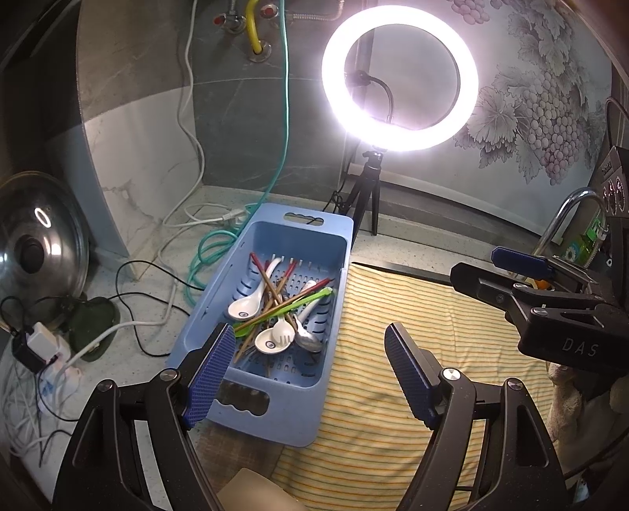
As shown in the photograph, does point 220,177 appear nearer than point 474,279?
No

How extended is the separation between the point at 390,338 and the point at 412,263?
43.2 cm

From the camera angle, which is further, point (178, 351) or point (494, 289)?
point (178, 351)

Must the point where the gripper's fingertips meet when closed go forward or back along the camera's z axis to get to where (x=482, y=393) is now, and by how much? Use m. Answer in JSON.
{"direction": "back", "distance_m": 0.071}

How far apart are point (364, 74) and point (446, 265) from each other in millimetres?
441

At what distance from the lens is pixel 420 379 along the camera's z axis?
0.07 metres

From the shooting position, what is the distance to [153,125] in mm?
338

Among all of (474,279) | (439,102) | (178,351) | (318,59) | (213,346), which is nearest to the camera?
(213,346)

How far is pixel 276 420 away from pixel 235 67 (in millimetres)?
588

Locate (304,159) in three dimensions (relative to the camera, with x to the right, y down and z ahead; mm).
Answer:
(-13, -219, 489)

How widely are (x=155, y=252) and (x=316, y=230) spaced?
13.30 inches

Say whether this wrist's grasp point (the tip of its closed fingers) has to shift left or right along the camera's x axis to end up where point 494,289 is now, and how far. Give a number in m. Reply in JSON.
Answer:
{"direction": "right", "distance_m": 0.094}

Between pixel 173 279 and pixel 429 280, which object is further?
pixel 429 280

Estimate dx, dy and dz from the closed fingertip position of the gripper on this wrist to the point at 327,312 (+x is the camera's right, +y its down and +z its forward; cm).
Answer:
(2.7, 4.4, 24.2)

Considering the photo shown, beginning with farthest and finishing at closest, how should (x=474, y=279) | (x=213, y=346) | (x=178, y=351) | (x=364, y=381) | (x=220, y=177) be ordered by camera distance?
(x=220, y=177), (x=364, y=381), (x=178, y=351), (x=474, y=279), (x=213, y=346)

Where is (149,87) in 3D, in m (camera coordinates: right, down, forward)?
(-0.295, -0.319, 0.282)

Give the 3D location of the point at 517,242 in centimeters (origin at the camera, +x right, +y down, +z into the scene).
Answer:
(56.4, -5.2, 47.8)

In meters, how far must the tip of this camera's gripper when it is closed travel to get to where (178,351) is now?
0.20

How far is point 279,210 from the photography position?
0.45 meters

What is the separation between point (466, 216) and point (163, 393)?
651 millimetres

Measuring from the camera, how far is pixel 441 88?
0.35m

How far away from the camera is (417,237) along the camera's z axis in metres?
0.54

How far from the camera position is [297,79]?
14.49 inches

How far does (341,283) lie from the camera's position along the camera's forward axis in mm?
332

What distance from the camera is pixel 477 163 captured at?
43.8cm

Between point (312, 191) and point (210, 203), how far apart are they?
0.27m

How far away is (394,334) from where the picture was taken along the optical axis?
103mm
